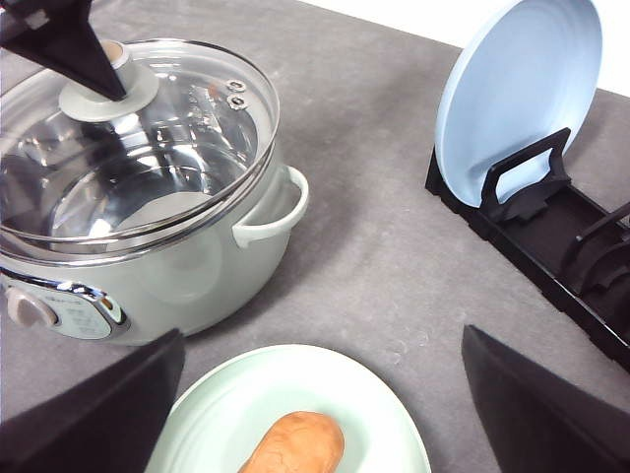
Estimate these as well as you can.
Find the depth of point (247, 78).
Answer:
0.381 meters.
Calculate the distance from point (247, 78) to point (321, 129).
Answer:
0.196 meters.
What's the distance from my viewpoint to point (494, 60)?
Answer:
0.387 meters.
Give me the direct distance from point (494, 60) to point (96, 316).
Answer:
0.377 meters.
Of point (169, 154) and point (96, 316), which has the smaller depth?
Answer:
Point (96, 316).
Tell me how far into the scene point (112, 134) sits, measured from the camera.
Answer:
0.435 meters.
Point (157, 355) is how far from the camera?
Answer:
0.106 meters.
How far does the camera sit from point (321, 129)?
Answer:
0.567 meters.
